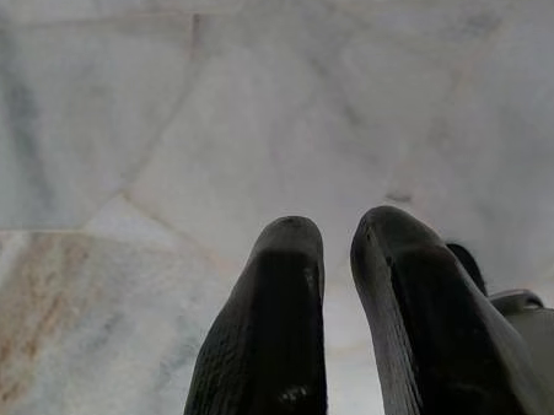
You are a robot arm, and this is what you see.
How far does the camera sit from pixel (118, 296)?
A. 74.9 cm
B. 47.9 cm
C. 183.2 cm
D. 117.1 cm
A.

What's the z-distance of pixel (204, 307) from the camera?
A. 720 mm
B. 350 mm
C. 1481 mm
A.

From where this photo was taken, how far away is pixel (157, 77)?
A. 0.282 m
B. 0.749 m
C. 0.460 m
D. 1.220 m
B.

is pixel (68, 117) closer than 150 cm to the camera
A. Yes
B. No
A.

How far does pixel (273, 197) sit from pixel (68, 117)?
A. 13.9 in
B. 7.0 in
A.

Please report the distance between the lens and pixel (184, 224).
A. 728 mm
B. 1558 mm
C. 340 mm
A.

